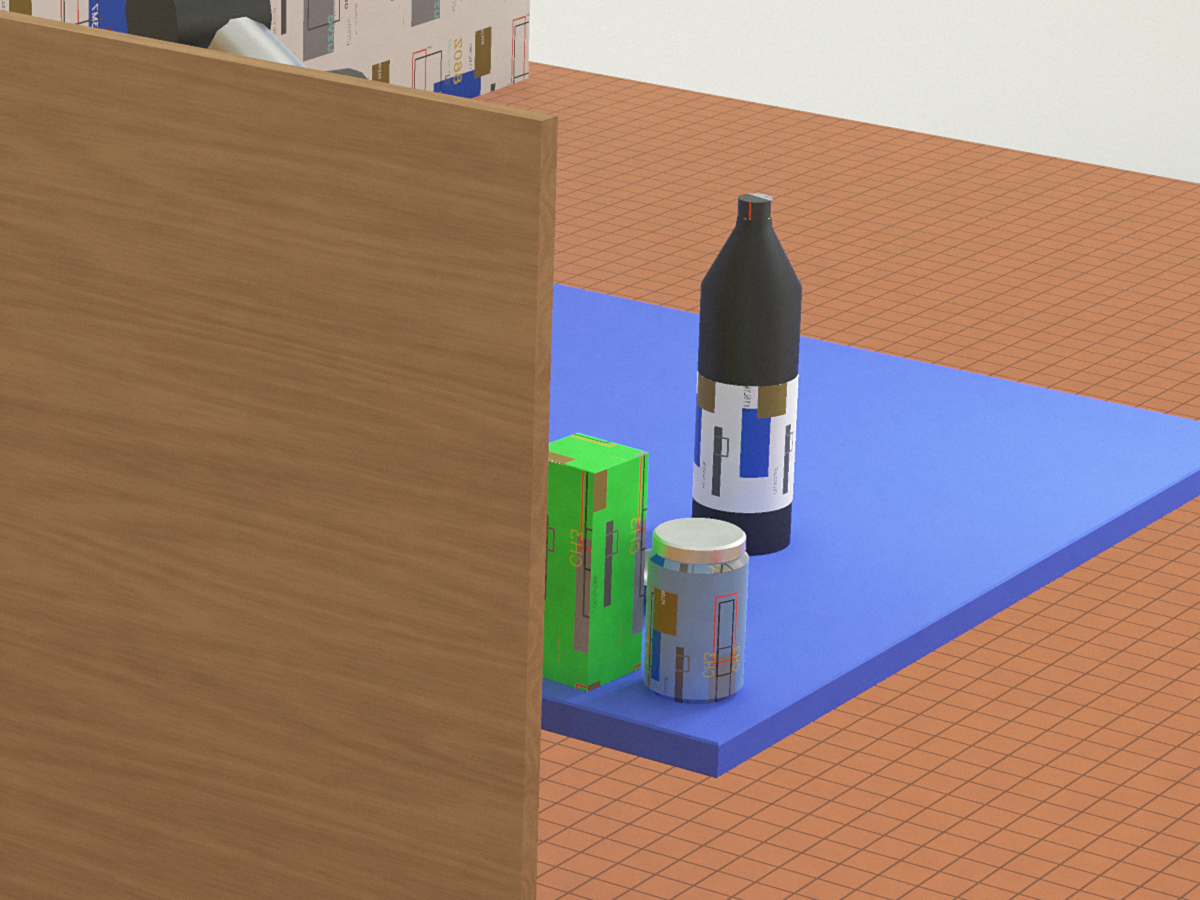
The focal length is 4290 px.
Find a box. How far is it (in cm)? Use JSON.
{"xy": [594, 561], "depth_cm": 338.8}
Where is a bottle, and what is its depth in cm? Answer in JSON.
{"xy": [748, 383], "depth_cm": 368.7}
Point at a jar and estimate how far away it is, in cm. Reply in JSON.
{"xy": [696, 611], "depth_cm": 337.3}
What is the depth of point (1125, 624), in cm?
597.8
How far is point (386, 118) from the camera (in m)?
2.992
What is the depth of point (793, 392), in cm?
371.5
